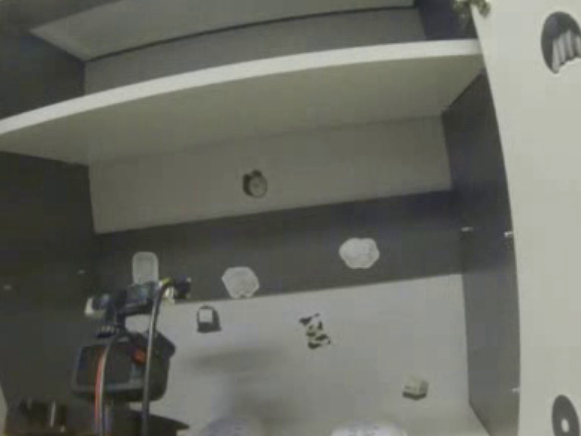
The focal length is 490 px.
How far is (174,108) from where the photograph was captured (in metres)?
0.45

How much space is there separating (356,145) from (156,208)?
306mm

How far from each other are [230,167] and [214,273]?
0.17m

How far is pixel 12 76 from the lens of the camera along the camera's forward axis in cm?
49.1

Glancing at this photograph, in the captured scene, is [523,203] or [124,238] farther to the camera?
[124,238]

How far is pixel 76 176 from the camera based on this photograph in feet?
2.14

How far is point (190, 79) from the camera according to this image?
1.298 ft

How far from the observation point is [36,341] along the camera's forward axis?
487 millimetres

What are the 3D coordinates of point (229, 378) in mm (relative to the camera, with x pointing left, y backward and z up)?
(91, -658, -263)

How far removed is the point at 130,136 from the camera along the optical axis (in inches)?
21.50

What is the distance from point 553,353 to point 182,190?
54.8cm

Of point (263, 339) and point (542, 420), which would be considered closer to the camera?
point (542, 420)

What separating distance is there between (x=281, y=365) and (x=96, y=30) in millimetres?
587

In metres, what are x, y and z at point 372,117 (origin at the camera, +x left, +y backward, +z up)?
(-0.105, -0.601, 0.148)

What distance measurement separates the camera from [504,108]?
12.71 inches

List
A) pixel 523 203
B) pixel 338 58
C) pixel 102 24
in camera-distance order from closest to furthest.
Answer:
pixel 523 203, pixel 338 58, pixel 102 24

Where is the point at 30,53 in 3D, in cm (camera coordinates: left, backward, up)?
(33.8, -52.9, 24.9)

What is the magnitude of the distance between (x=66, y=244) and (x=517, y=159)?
1.810 feet

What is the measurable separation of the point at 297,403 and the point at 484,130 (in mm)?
487

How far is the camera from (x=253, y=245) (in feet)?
2.20

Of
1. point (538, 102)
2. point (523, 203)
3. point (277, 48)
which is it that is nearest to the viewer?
point (538, 102)

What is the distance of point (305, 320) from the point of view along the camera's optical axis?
653mm

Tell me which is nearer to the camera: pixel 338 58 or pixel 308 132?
pixel 338 58
